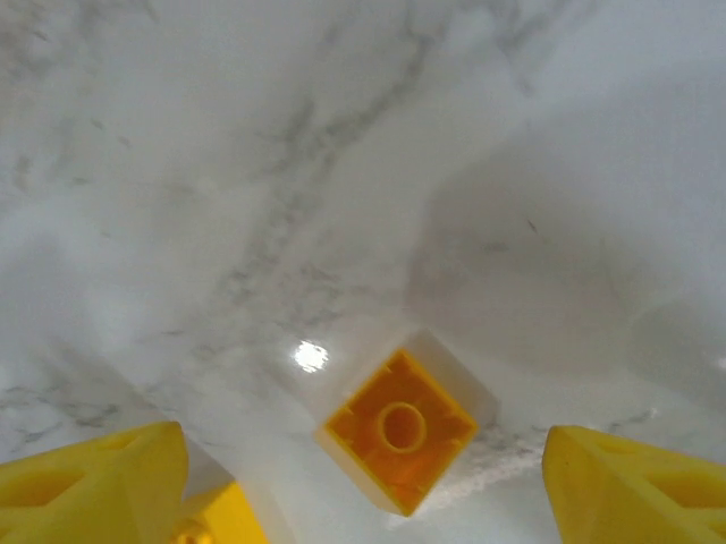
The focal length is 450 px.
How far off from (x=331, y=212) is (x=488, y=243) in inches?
1.88

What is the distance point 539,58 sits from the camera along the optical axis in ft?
0.364

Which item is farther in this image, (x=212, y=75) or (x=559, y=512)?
(x=212, y=75)

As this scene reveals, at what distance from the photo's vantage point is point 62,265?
18.5 cm

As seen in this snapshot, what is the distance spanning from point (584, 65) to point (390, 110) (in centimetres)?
5.0

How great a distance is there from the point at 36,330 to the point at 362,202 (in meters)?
0.166

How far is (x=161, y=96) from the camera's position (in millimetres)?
153

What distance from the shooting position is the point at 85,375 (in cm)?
19.2

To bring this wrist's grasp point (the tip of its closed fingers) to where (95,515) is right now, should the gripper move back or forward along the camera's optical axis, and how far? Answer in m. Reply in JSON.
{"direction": "back", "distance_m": 0.029}

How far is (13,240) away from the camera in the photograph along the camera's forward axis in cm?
19.4

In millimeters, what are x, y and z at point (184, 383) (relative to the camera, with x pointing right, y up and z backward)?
(-69, -42, -172)

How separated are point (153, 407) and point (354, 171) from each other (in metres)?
0.127

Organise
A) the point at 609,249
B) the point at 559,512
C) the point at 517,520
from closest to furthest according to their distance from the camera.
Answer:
the point at 559,512, the point at 609,249, the point at 517,520

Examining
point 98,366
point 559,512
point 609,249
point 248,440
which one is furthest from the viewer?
point 98,366

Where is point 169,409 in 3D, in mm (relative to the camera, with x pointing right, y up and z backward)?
(-77, -54, -177)

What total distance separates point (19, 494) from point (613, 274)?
0.426 feet

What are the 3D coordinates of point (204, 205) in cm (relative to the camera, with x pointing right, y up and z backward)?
(-5.5, 2.4, -15.5)

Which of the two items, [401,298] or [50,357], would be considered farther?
[50,357]

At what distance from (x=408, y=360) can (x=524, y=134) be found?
0.224ft

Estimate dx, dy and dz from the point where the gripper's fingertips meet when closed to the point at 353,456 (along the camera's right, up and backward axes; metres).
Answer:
(-0.003, -0.010, -0.021)

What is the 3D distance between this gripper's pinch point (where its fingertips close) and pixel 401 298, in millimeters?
52

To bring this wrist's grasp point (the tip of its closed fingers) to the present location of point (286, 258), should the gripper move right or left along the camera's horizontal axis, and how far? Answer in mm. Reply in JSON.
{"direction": "left", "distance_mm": 26}

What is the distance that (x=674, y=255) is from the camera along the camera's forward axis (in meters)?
0.108

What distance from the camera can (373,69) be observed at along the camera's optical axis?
12.6cm

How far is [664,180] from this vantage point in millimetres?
106

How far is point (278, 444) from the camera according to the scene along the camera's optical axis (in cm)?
16.0
